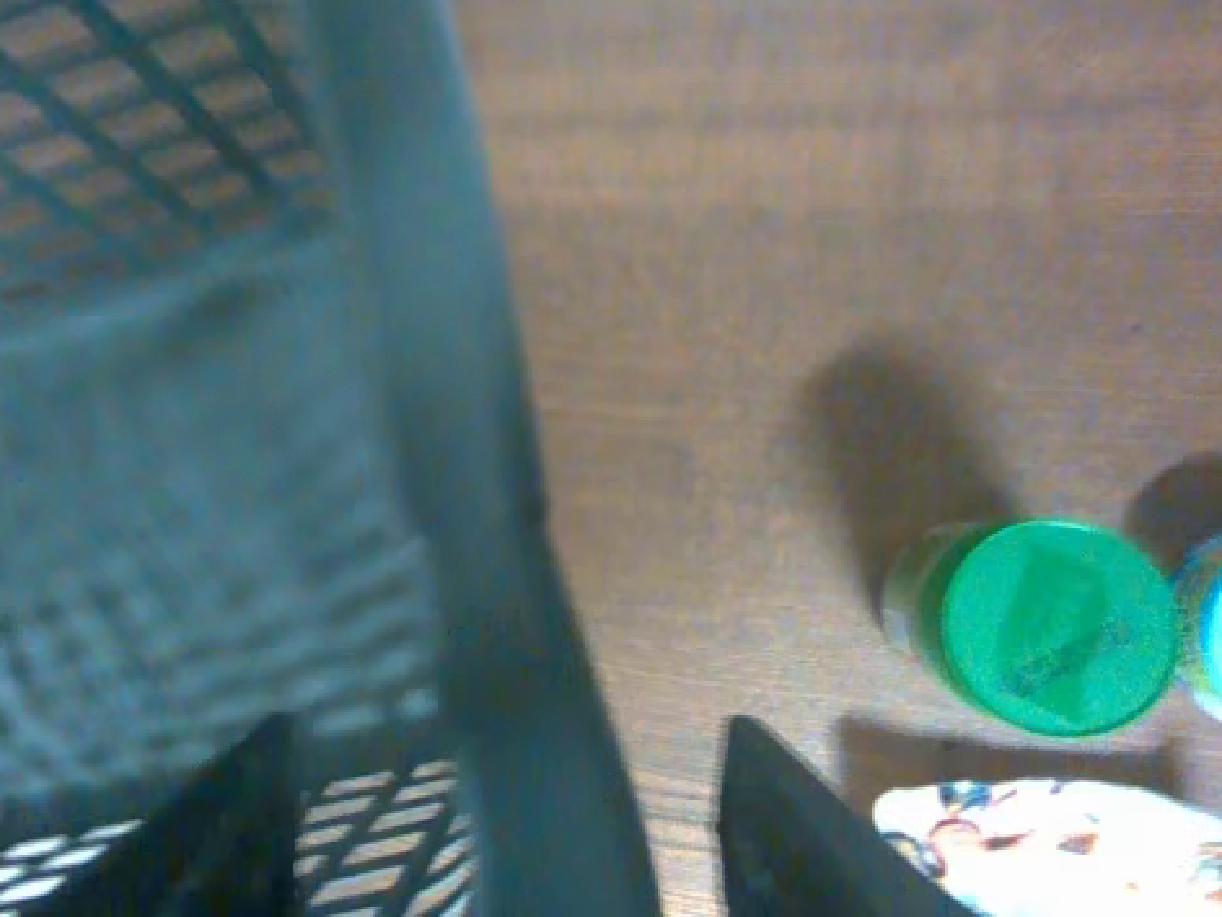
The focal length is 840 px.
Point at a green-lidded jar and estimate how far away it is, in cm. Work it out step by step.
Pixel: (1029, 604)
Endpoints: (1030, 521), (1030, 729)
Apparent size = 729 − 521 = 208 px
Real size ≈ 6.2 cm
Depth = focal length × real size / apparent size = 840 × 6.2 / 208 = 25.0 cm
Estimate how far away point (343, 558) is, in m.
0.358
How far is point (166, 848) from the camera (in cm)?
6.5
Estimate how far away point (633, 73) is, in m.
0.380
